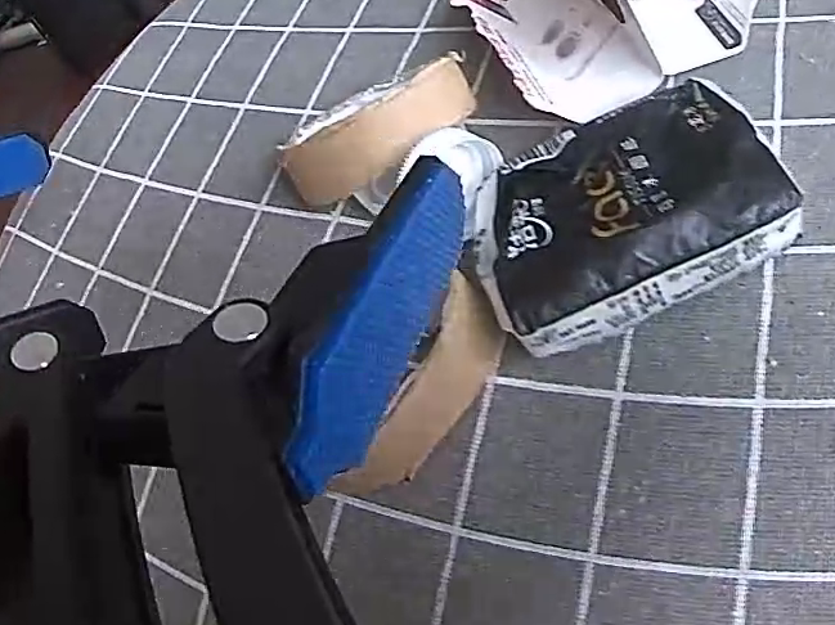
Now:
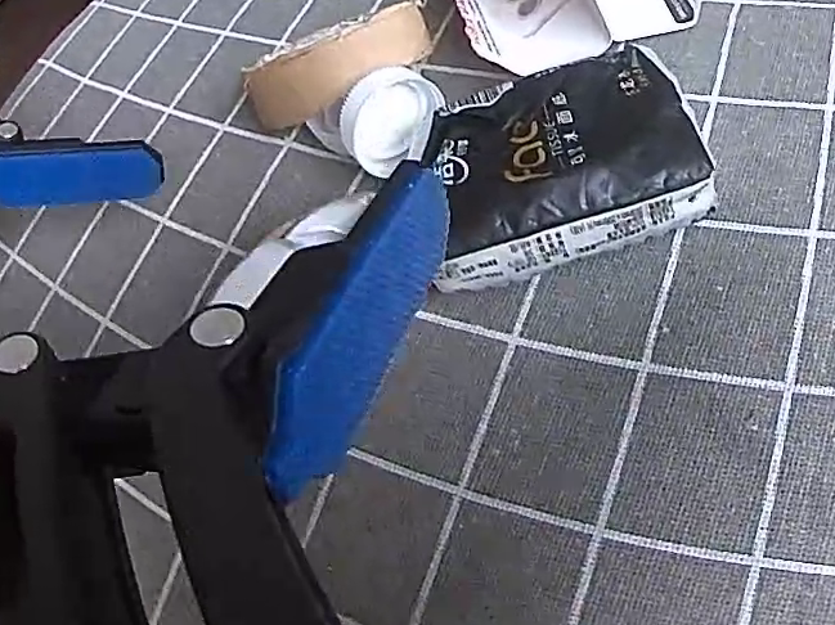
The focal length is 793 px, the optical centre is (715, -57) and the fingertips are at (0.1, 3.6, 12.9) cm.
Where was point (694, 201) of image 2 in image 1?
[784, 231]
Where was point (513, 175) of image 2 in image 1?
[601, 230]
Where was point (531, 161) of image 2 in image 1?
[614, 213]
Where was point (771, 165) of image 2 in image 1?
out of view
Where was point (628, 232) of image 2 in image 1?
[723, 271]
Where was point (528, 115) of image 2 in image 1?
[598, 163]
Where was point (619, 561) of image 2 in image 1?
[769, 600]
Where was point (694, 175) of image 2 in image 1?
[784, 206]
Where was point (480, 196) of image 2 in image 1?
[567, 255]
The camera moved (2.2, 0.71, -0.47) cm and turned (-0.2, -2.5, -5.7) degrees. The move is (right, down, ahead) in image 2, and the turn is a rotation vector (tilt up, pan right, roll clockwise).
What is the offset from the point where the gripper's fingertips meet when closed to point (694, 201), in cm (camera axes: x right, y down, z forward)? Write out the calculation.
Match in image 1: (784, 231)
Lens distortion: small
With the camera's turn undone = (784, 231) rotated by (0.2, 2.5, 5.7) degrees = (790, 236)
Shift in x = 790 - 694 = 96 px
Pixels from centre = 790 - 715 = 75 px
Depth = (focal length · move right - pixels from centre · move ahead) / shift = (793 · 2.2 - 75 · (-0.47)) / 96 = (1744.6 - (-35.25)) / 96 = 1779.85 / 96 = 18.5 cm
Right of the camera ≈ -0.5 cm
Down from the camera ≈ 6.3 cm
From the fingertips = (right, down, depth) - fingertips = (-0.5, 6.3, 18.5) - (0.1, 3.6, 12.9) = (-0.6, 2.7, 5.6) cm
Would the fingertips close on that exact spot? no
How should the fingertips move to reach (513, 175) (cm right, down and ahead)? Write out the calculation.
Match in image 1: (601, 230)
Lens distortion: small
With the camera's turn undone = (601, 230) rotated by (0.2, 2.5, 5.7) degrees = (609, 214)
Shift in x = 609 - 513 = 96 px
Pixels from centre = 609 - 715 = -106 px
Depth = (focal length · move right - pixels from centre · move ahead) / shift = (793 · 2.2 - (-106) · (-0.47)) / 96 = (1744.6 - 49.82) / 96 = 1694.78 / 96 = 17.7 cm
Right of the camera ≈ -4.7 cm
Down from the camera ≈ 5.4 cm
From the fingertips = (right, down, depth) - fingertips = (-4.7, 5.4, 17.7) - (0.1, 3.6, 12.9) = (-4.8, 1.8, 4.8) cm
Would the fingertips close on that exact spot? no
